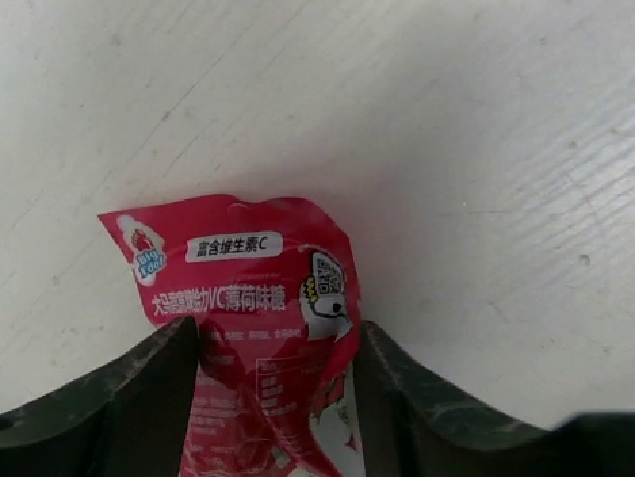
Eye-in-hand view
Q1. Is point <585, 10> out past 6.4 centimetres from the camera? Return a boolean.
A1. True

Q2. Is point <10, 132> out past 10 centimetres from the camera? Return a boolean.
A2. True

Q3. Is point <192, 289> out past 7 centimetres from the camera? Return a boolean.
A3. True

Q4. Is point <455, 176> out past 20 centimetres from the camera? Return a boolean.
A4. False

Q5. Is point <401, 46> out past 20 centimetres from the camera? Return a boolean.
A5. False

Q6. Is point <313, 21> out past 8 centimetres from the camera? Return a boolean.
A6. True

